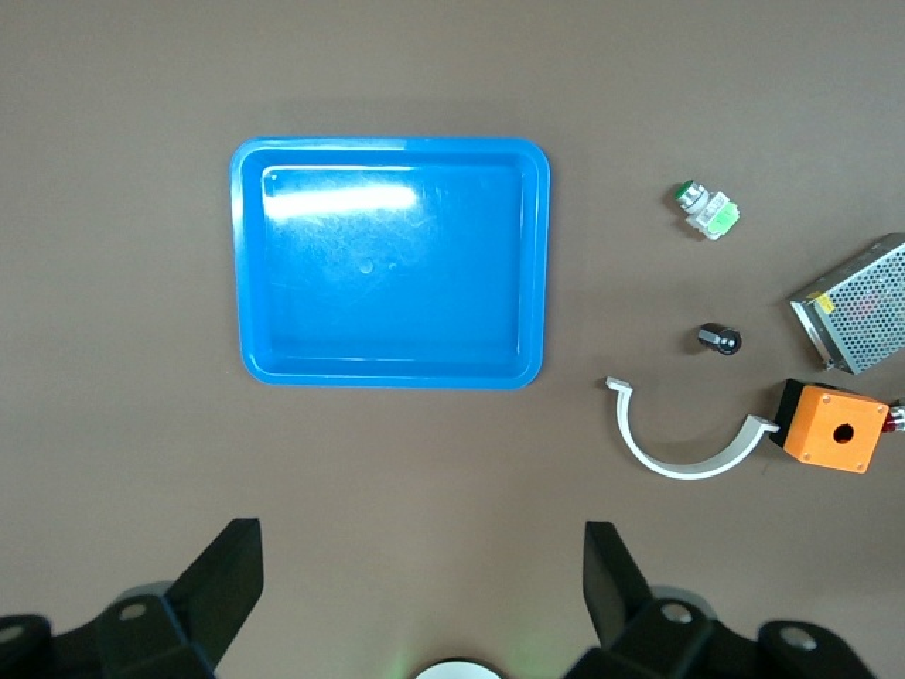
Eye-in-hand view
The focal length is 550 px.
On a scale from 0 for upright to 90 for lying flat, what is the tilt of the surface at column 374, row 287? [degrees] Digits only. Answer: 90
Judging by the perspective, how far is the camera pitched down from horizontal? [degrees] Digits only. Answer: 79
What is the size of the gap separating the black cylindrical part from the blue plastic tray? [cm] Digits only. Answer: 16.7
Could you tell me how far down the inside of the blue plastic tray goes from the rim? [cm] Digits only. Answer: 2.9
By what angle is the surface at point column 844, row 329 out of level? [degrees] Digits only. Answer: 7
